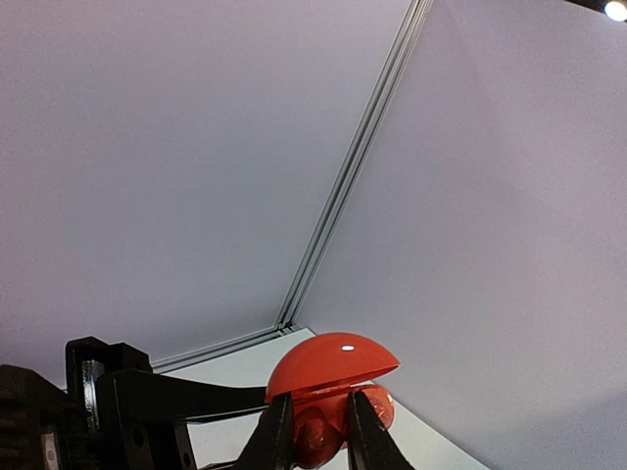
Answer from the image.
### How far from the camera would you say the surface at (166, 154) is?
41.9 centimetres.

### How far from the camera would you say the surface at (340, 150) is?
70.8 centimetres.

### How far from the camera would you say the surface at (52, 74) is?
25.5 centimetres.

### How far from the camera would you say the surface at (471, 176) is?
58.6 centimetres.

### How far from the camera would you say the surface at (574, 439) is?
43.2 centimetres.

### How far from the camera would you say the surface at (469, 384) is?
57.8 centimetres.

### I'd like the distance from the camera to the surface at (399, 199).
68.4 centimetres.

